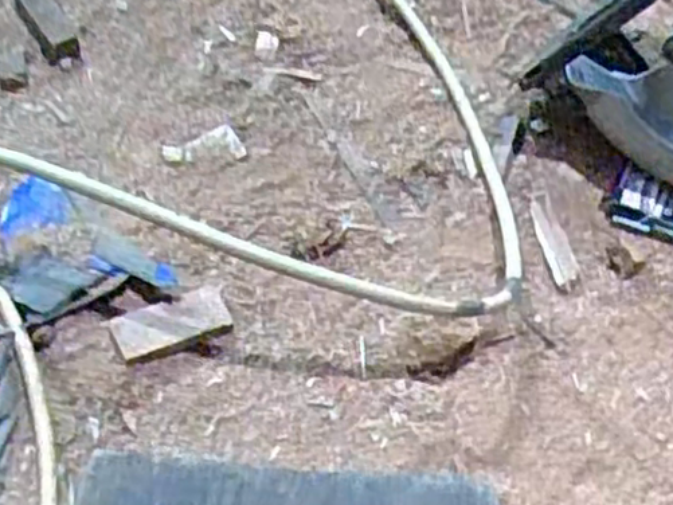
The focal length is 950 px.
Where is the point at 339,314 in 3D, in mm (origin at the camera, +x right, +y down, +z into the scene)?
(2, 36, 544)

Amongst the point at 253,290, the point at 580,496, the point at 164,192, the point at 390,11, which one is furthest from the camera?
the point at 390,11

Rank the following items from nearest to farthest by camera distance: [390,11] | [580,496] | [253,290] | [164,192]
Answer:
1. [580,496]
2. [253,290]
3. [164,192]
4. [390,11]

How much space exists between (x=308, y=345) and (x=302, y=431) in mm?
52

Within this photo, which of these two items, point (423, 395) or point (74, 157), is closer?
point (423, 395)

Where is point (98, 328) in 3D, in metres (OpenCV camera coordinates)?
(-0.130, 0.042, 0.524)

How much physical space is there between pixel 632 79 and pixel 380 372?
0.793 ft

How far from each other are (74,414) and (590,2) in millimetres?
470

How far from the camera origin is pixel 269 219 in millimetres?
586

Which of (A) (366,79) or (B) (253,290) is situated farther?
(A) (366,79)

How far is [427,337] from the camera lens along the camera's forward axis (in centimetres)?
53.7

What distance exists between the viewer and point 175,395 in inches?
20.06

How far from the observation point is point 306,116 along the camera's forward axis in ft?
2.075

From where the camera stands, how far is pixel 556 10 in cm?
69.4

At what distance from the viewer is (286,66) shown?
0.655 metres

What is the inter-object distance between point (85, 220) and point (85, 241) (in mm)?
15

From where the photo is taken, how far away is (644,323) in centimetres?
55.2

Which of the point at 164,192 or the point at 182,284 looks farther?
the point at 164,192

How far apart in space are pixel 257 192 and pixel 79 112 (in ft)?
0.472

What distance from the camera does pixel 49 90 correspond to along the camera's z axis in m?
0.660

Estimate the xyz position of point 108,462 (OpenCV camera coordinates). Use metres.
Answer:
(-0.108, 0.099, 0.452)

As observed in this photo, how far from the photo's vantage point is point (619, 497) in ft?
1.614

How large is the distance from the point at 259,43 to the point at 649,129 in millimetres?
270
